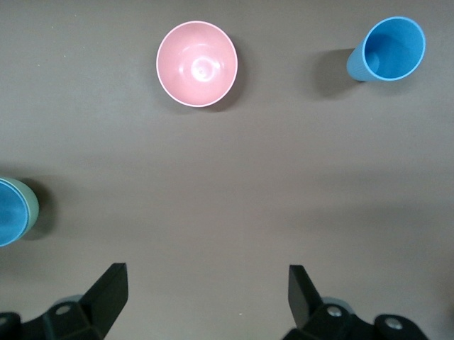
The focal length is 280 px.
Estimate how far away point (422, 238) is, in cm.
52.6
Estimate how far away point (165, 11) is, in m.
0.49
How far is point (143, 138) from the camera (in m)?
0.54
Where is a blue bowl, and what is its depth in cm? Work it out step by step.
Location: (8, 212)
Endpoints: (19, 181), (19, 238)
Apparent size = 238 - 181 = 57 px
Actual size ≈ 11.2 cm
Distance = focal length × actual size / apparent size = 280 × 11.2 / 57 = 55.0 cm
